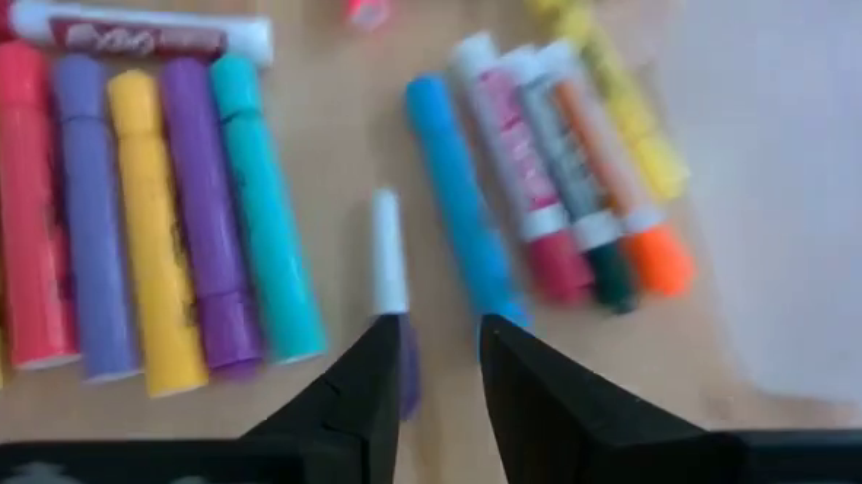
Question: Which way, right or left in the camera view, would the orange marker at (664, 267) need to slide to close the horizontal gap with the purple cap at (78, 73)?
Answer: left

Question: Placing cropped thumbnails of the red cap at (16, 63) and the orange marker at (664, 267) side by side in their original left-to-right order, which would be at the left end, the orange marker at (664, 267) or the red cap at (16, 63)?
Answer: the red cap

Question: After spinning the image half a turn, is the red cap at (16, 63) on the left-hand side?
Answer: no

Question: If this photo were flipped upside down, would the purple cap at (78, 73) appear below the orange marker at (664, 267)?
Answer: yes

